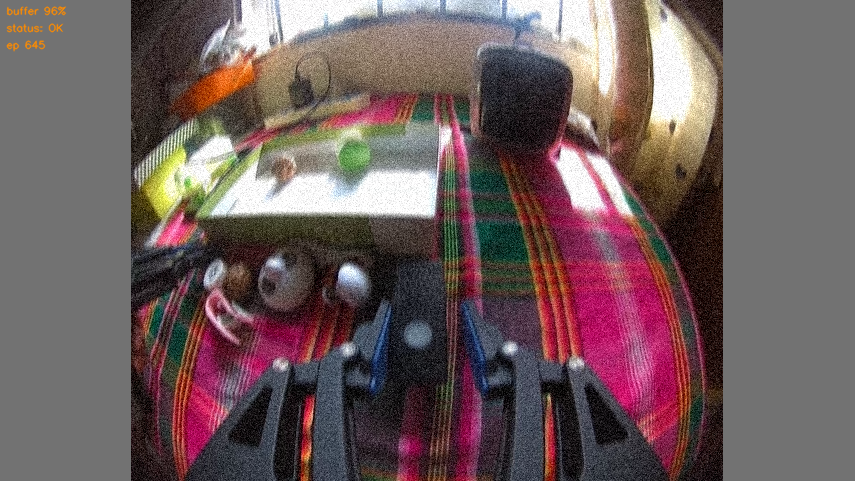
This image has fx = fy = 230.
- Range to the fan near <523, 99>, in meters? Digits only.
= 0.190
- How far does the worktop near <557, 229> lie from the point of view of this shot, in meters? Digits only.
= 0.168
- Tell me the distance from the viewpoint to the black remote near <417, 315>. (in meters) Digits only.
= 0.106
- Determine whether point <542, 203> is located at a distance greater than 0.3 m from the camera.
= no
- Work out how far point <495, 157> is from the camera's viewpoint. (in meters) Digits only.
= 0.238
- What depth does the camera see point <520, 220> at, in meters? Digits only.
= 0.174
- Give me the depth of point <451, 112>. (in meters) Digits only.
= 0.352
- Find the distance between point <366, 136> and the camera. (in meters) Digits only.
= 0.227
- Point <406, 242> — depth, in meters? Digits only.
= 0.142
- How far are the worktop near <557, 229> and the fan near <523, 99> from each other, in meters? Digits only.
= 0.146
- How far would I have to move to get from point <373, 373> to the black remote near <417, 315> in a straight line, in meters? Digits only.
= 0.041
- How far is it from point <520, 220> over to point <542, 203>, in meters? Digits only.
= 0.039
